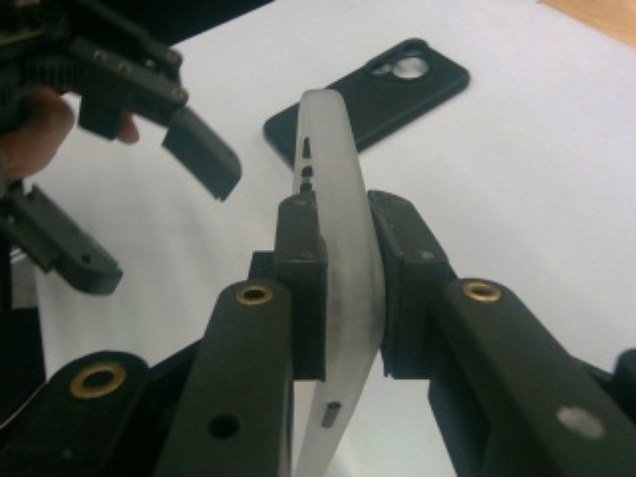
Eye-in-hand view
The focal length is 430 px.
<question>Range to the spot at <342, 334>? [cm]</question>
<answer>8.5 centimetres</answer>
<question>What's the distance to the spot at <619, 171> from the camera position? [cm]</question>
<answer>28.5 centimetres</answer>
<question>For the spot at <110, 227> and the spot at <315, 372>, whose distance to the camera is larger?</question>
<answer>the spot at <110, 227></answer>
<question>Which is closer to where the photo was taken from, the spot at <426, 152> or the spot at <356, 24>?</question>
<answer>the spot at <426, 152></answer>
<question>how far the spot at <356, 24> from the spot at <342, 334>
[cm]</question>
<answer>42.4 centimetres</answer>
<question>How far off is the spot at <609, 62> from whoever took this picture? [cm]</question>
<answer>34.4 centimetres</answer>
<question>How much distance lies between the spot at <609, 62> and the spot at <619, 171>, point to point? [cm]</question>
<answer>11.8 centimetres</answer>
